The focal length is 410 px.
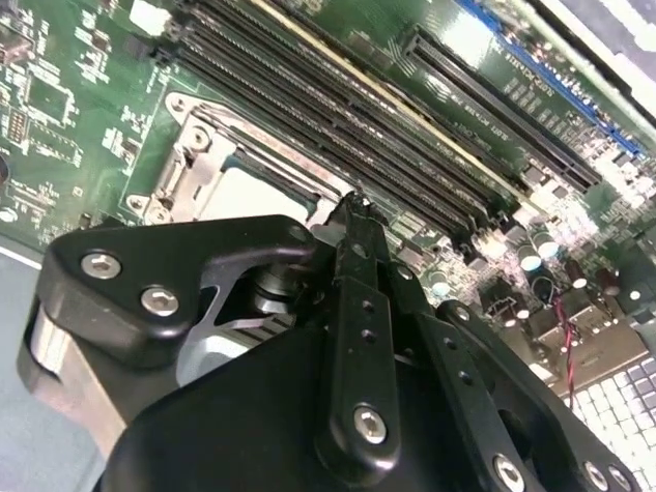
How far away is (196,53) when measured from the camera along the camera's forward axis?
142 millimetres

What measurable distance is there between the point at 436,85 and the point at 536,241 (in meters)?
0.083

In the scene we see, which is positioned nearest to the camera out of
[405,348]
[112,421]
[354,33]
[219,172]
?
[112,421]

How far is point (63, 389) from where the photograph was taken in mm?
74

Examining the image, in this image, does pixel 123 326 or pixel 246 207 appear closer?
pixel 123 326

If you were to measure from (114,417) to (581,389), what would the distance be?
7.75 inches

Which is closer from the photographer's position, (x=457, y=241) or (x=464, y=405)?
(x=464, y=405)

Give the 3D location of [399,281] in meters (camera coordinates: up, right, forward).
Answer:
(-0.010, 0.020, 0.116)

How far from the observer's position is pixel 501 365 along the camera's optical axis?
100 mm

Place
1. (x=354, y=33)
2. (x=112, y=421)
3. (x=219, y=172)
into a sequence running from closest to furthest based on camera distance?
(x=112, y=421) → (x=354, y=33) → (x=219, y=172)

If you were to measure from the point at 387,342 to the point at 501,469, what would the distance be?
0.095 feet

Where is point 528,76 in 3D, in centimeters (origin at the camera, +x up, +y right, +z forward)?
(5.9, 6.9, 14.0)

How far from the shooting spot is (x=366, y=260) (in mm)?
117

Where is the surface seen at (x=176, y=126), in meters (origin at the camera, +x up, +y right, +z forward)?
(0.048, -0.060, 0.163)

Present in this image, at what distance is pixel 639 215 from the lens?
17.0 cm

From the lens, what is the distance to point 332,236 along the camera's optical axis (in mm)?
129

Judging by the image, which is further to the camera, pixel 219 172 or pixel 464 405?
pixel 219 172

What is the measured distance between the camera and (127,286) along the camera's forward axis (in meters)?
0.069

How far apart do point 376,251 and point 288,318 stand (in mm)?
36

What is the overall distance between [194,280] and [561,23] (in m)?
0.081

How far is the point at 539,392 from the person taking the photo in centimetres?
9.4

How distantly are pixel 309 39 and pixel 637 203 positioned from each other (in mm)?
146

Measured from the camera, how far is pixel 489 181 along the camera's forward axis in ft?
0.540
